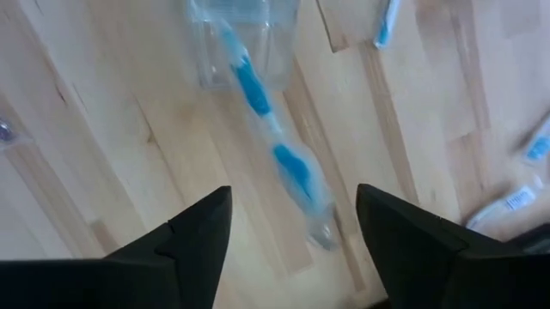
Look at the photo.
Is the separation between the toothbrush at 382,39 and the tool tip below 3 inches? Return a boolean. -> false
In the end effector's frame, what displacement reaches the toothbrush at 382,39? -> right by 3.5 inches, up by 2.5 inches and forward by 7.0 inches
